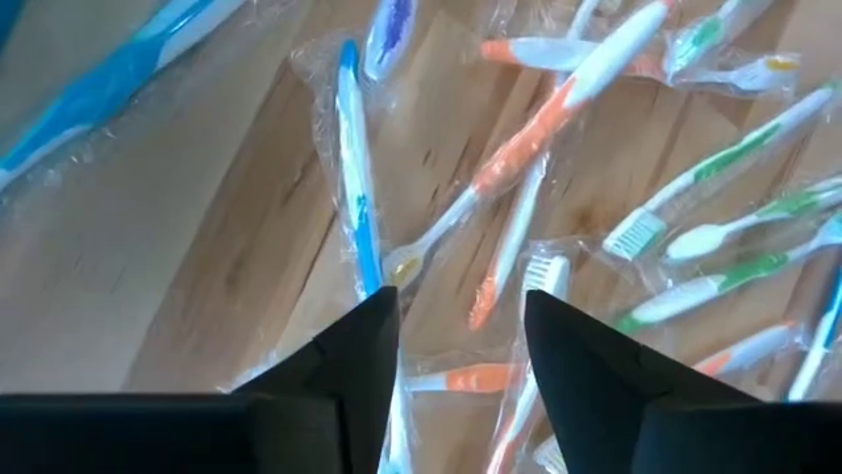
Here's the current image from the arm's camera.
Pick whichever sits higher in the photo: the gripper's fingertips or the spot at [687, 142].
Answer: the spot at [687, 142]
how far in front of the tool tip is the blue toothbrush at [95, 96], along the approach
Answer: about 0.043 m
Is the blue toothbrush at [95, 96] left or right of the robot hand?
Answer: left
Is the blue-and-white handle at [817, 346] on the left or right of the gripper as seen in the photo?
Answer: right
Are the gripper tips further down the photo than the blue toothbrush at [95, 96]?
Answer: yes
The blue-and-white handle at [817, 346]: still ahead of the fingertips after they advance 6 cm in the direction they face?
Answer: yes
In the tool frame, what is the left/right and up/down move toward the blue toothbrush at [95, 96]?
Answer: left: 0.113 m, then up: 0.053 m
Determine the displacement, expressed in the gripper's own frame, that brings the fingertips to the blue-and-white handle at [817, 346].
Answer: right: 0.231 m, then down: 0.094 m, then forward: 0.125 m
